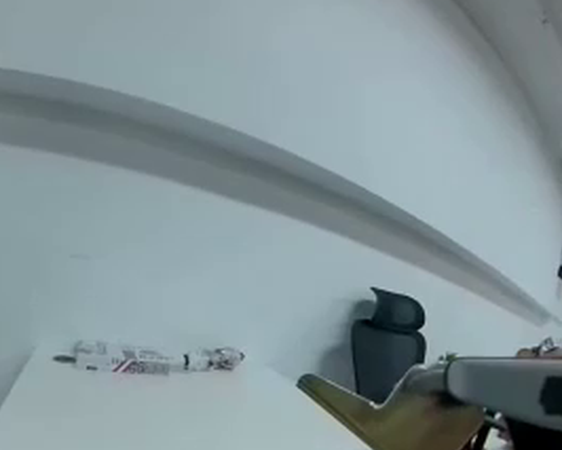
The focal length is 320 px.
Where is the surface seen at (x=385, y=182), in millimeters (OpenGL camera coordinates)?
(420, 178, -1337)

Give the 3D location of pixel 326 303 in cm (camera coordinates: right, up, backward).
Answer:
(19.4, -31.5, -130.6)

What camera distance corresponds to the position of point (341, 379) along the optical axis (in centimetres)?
133.9

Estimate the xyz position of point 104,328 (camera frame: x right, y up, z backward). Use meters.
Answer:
(-0.522, -0.289, -0.814)

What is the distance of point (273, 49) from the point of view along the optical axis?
1.080 m

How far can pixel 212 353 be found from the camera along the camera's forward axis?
2.999ft

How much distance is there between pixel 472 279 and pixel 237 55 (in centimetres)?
197.8

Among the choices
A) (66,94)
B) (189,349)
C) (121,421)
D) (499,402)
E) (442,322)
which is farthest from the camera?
(442,322)

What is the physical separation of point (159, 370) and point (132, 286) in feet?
0.923

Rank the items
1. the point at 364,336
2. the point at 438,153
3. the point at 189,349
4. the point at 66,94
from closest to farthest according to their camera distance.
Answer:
the point at 66,94
the point at 189,349
the point at 364,336
the point at 438,153

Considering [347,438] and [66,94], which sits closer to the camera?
[347,438]

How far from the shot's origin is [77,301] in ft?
2.563

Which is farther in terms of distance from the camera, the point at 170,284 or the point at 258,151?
the point at 258,151

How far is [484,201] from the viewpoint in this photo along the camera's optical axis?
1.924 metres

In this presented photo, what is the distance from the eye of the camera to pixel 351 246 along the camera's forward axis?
4.624 ft

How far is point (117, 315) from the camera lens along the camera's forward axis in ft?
2.761

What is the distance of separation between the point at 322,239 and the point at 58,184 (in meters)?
0.964

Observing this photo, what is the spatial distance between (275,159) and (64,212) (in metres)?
0.699

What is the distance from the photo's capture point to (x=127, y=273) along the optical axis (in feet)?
2.879

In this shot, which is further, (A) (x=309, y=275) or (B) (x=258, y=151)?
(A) (x=309, y=275)

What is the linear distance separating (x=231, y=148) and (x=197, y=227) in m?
0.289

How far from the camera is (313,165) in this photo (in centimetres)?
114.3

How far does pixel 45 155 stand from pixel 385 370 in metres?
1.443
